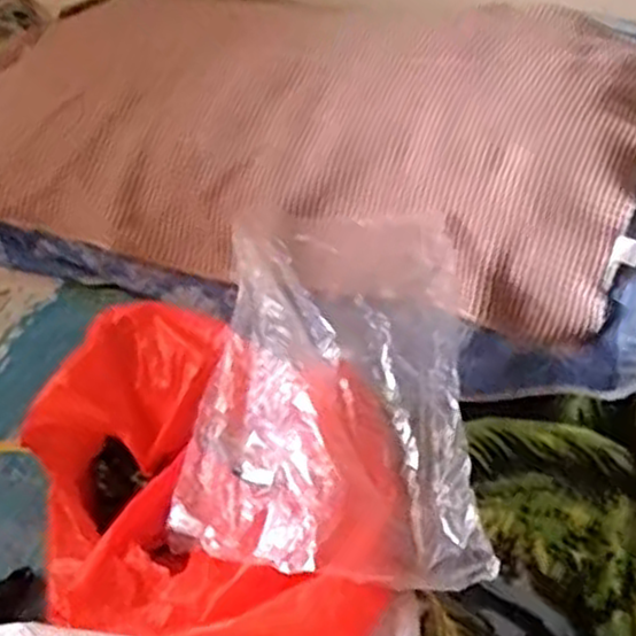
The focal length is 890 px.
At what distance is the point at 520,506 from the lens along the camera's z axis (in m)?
0.69

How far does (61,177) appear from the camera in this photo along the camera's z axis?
0.83 metres

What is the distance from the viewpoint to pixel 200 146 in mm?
798

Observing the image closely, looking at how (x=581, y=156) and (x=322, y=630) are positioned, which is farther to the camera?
(x=581, y=156)

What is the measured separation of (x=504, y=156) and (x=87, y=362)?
0.36 meters

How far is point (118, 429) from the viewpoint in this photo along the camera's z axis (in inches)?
26.77

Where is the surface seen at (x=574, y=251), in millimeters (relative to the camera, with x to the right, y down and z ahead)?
(199, -51, 699)

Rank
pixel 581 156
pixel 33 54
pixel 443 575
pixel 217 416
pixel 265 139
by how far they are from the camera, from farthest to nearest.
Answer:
pixel 33 54 > pixel 265 139 > pixel 581 156 > pixel 217 416 > pixel 443 575

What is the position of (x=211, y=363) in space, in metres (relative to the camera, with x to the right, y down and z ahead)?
(-0.080, 0.034, 0.673)

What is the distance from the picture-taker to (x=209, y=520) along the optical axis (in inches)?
23.04

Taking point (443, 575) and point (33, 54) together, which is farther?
point (33, 54)

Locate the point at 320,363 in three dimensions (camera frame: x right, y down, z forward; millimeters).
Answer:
(2, 31, 619)

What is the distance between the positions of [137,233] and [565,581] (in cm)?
46.5

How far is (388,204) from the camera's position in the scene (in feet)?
2.42

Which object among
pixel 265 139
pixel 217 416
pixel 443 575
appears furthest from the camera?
pixel 265 139

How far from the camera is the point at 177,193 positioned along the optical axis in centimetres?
79.7

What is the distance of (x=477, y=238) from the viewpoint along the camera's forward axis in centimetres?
70.6

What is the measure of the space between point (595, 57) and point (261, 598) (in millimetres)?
543

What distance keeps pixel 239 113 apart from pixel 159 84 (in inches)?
3.93

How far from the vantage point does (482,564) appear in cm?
55.6

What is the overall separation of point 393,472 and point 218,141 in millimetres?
351

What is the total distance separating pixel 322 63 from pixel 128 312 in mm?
299

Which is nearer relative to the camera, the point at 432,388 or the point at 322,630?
the point at 322,630
